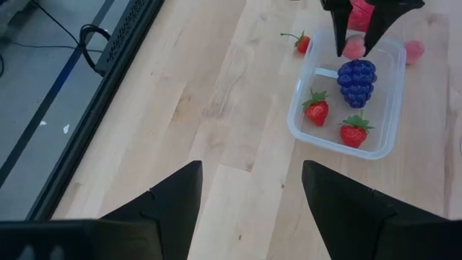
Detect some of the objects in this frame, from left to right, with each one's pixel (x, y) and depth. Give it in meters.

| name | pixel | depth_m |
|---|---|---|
| red strawberry | [302, 42] | 0.368 |
| red strawberry | [316, 109] | 0.312 |
| clear plastic container | [321, 64] | 0.364 |
| red strawberry | [355, 129] | 0.297 |
| dark blue berry | [356, 79] | 0.304 |

